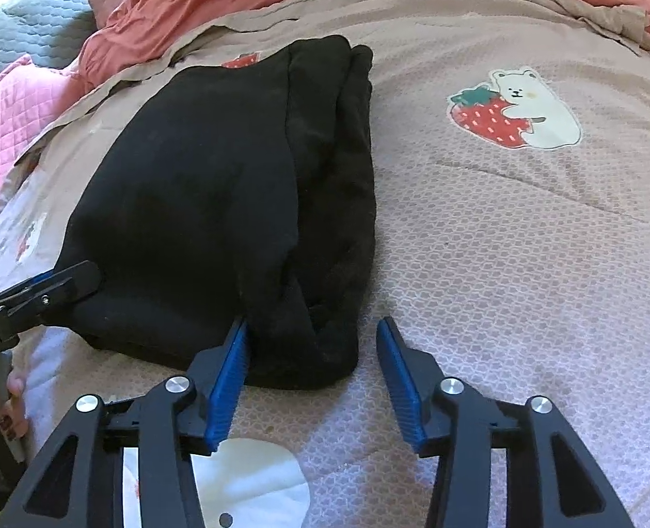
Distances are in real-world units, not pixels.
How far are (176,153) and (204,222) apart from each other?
5.4 centimetres

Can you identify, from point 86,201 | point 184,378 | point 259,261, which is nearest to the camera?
point 184,378

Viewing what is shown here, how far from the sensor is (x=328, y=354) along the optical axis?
0.12 m

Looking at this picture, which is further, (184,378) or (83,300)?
(83,300)

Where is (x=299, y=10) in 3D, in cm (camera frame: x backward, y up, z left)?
(-34.8, 36.5, 3.3)

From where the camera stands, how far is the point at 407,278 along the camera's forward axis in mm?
137

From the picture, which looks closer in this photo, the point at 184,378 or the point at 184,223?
the point at 184,378

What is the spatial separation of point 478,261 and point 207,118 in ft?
0.54

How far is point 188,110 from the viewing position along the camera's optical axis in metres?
0.17

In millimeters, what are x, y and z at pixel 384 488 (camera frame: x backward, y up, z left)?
(-94, -82, -22)

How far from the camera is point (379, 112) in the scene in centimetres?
20.7

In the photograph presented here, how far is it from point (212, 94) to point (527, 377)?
0.797ft

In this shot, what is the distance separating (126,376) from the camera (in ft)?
0.51

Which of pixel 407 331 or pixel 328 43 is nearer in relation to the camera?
pixel 407 331

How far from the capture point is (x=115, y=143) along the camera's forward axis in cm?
18.3

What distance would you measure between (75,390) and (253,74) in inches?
10.26

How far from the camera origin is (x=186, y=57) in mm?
408

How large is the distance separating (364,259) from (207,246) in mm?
64

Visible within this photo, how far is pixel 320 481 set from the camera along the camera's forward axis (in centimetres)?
10.1

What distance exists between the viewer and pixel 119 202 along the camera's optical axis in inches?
5.61

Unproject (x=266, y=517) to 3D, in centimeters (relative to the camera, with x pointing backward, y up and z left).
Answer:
(-9.6, -10.3, 2.2)

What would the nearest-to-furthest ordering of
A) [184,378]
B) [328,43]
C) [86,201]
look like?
1. [184,378]
2. [86,201]
3. [328,43]

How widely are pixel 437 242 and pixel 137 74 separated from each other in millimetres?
599
